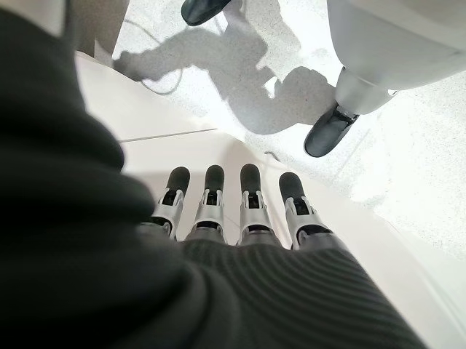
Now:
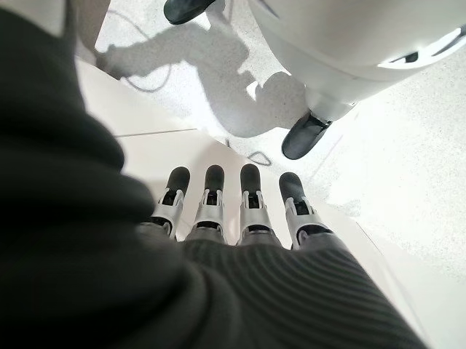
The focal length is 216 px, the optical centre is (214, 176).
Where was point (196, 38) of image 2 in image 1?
[213, 37]
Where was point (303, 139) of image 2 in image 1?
[327, 135]
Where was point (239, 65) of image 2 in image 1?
[258, 63]
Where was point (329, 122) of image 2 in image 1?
[356, 116]
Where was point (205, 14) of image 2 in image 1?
[223, 13]
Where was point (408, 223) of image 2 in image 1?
[439, 221]
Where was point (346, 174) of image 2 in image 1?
[373, 171]
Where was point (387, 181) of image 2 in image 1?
[417, 177]
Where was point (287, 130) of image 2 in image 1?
[309, 126]
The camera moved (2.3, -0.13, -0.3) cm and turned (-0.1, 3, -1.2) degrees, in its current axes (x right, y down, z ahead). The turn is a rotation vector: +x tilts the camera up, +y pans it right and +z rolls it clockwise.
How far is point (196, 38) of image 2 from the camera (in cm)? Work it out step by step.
In image 1: (213, 37)
Lens distortion: small
Without the rotation = (213, 37) rotated by (0.1, -3, 1.2) degrees = (205, 36)
Disparity in x = 205 - 196 = 9 px, too small to triangulate
Estimated depth: about 52.6 cm
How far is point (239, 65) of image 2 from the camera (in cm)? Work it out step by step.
In image 1: (258, 63)
Lens distortion: small
Without the rotation = (258, 63) rotated by (0.1, -3, 1.2) degrees = (249, 64)
Disparity in x = 249 - 239 = 10 px
Pixels from centre = 249 - 214 = 35 px
Depth = (focal length * move right - pixels from centre * move ahead) / disparity = (216 * 2.3 - 35 * (-0.3)) / 10 = (496.8 - (-10.5)) / 10 = 507.3 / 10 = 50.7 cm
